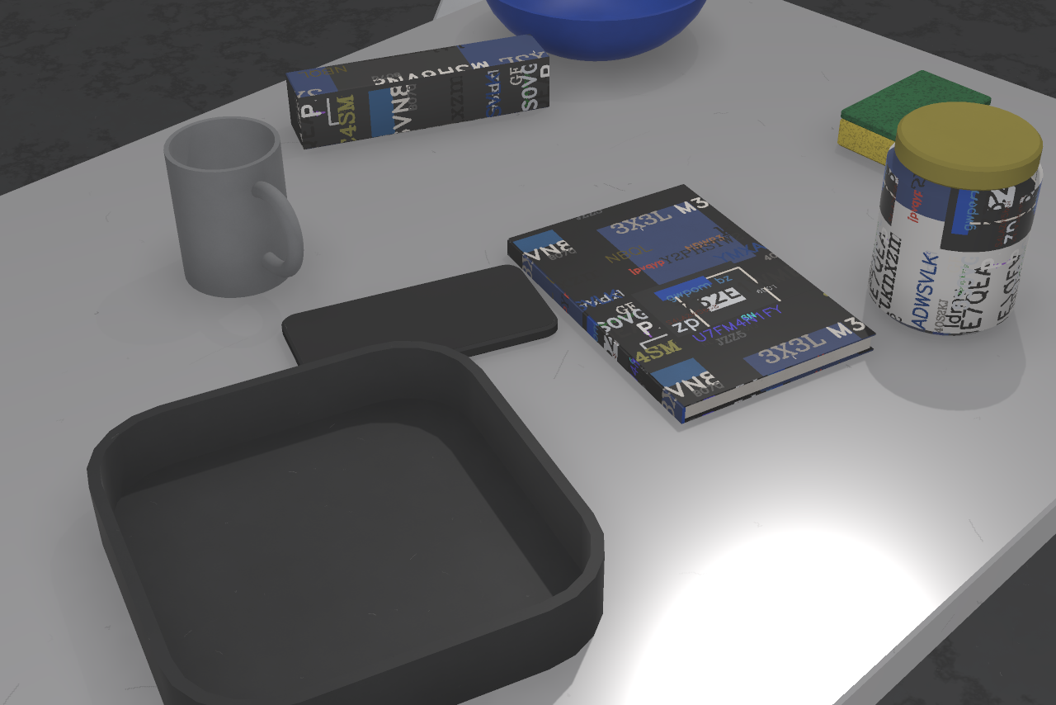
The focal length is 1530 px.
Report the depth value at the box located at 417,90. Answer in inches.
42.4 inches or so.
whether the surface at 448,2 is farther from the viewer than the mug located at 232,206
yep
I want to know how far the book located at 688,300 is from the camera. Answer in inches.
I'd estimate 35.4 inches.
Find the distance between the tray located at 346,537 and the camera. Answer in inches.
The depth is 29.7 inches.
